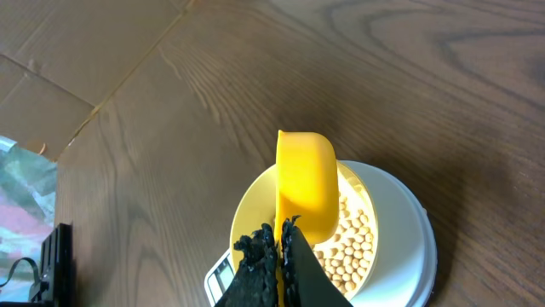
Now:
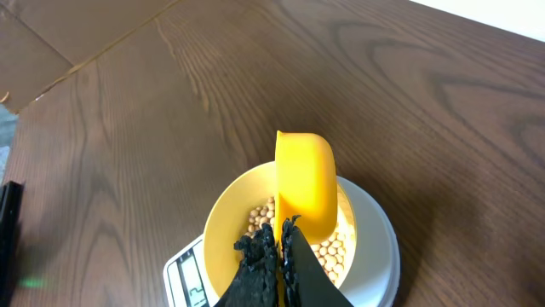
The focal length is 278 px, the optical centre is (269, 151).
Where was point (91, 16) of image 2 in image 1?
[100, 57]
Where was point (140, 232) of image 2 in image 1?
[178, 250]
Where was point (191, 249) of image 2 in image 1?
[225, 259]
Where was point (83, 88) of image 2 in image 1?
[106, 125]
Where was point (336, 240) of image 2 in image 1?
[362, 226]
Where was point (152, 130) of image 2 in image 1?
[173, 152]
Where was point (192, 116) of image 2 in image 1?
[206, 130]
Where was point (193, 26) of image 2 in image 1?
[193, 44]
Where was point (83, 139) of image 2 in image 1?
[113, 173]
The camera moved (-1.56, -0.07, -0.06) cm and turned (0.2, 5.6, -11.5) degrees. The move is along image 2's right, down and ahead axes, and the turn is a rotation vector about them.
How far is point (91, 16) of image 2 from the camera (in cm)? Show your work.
Match in image 1: (100, 57)
Lens distortion: small
Without the rotation = (100, 57) rotated by (-0.2, -5.6, 11.5) degrees = (85, 15)
Parallax in x = 85 - 91 = -6 px, too small to triangulate
Depth by eye ≈ 71.5 cm
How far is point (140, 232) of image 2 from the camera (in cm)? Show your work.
Match in image 1: (178, 250)
Lens distortion: small
Without the rotation = (178, 250) rotated by (-0.2, -5.6, 11.5) degrees = (128, 231)
Parallax in x = 128 - 140 = -12 px
Pixels from centre = 128 - 269 = -141 px
Depth = (focal length · move right - pixels from centre · move ahead) / parallax = (278 · (-1.56) - (-141) · (-0.06)) / (-12) = (-433.68 - 8.46) / (-12) = -442.14 / (-12) = 36.8 cm
